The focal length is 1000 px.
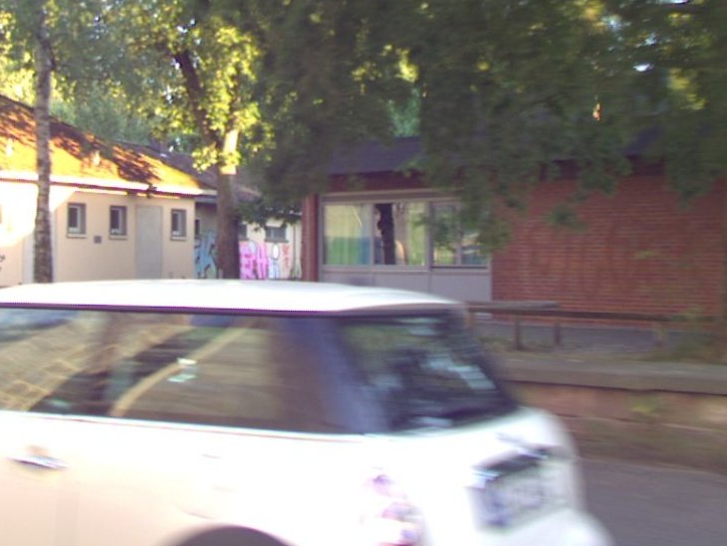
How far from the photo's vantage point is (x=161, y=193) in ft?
90.9

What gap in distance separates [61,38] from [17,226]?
10.5m

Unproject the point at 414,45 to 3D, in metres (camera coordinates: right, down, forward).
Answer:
(0.58, -2.71, 12.56)

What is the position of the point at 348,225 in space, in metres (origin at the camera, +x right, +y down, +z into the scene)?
(-0.40, -1.11, 24.12)

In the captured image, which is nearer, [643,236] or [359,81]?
[359,81]

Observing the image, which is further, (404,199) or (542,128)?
(404,199)

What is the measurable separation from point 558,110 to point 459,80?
343cm

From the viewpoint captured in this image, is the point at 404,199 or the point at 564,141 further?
the point at 404,199

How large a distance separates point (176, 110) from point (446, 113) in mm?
13609

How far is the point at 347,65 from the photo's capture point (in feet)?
29.6

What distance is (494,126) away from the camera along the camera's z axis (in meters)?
15.2

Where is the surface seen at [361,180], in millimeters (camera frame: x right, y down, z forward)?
(-44, -925, 10495)

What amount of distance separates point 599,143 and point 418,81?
3651mm

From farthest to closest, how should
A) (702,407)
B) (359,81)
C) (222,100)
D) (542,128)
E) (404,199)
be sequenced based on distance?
(222,100) > (404,199) > (542,128) > (359,81) > (702,407)

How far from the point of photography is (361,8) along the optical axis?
8339 mm

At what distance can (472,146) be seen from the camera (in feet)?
43.3

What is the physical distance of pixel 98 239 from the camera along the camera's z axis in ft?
87.0

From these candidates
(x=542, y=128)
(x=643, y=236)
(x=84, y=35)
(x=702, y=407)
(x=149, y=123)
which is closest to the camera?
(x=702, y=407)

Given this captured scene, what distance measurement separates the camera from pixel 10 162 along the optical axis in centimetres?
2405

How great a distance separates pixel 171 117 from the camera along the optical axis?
27.2 meters

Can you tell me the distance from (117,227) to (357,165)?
59.4 ft

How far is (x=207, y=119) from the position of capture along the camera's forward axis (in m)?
26.9

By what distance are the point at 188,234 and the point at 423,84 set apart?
17087mm
